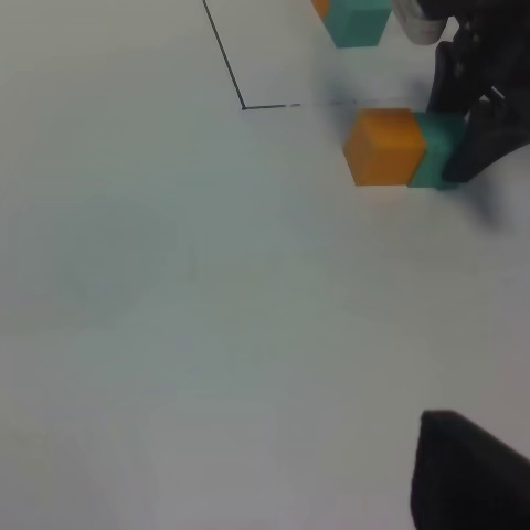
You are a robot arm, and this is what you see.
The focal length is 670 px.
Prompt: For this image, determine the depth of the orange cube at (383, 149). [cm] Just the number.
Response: 46.8

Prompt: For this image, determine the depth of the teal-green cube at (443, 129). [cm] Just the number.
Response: 47.6

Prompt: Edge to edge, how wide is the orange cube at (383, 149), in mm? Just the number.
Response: 61

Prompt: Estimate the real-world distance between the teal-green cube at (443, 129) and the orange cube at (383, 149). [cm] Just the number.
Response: 4.7

